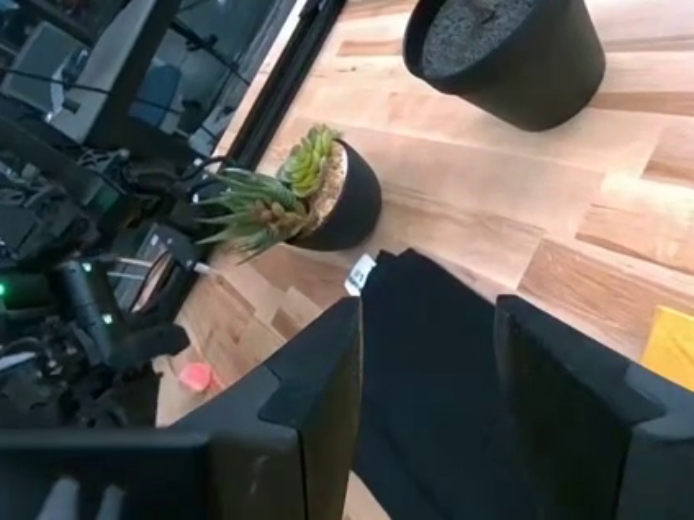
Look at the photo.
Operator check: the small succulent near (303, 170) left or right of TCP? Left
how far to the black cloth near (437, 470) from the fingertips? About 24.3 cm
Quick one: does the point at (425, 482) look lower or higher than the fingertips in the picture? Lower
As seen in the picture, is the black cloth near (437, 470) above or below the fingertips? Below
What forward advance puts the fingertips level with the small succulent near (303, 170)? About 34.5 cm
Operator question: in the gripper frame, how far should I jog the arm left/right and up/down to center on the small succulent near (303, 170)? Left by 8.1 cm, down by 5.9 cm
